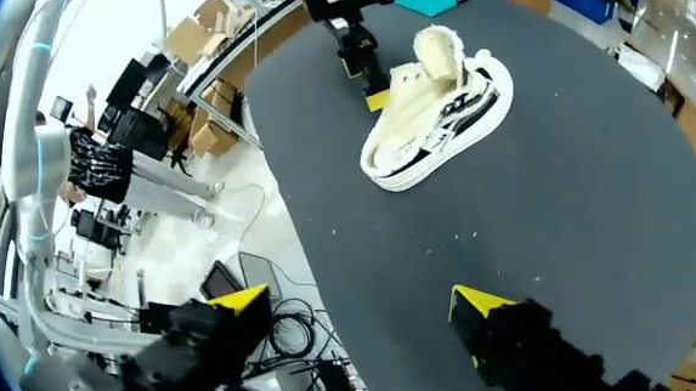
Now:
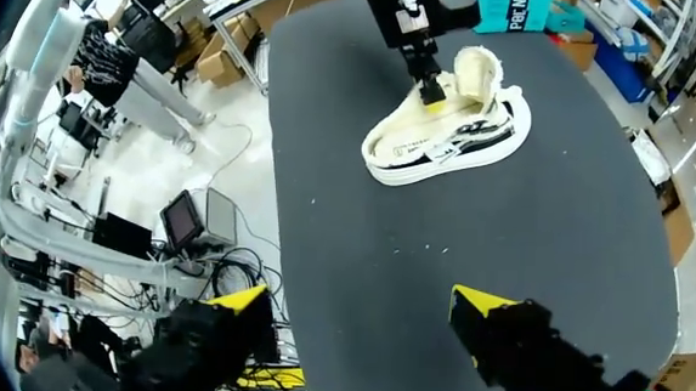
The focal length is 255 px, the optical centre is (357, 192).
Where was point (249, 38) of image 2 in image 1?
[230, 101]
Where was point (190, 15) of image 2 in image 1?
[166, 97]
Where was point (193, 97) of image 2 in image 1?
[197, 173]
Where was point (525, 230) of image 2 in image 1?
[545, 184]
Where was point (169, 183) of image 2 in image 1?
[201, 260]
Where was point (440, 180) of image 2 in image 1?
[446, 168]
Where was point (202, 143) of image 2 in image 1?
[220, 214]
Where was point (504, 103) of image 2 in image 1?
[478, 71]
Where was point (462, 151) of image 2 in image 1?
[456, 132]
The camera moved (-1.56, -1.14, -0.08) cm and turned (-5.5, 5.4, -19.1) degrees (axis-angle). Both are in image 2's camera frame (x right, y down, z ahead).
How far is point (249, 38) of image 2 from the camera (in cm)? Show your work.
Match in image 1: (230, 101)
Lens distortion: too large to triangulate
Depth ~ 170.8 cm
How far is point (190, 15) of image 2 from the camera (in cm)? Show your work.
Match in image 1: (166, 97)
Lens distortion: too large to triangulate
Depth ~ 169.4 cm
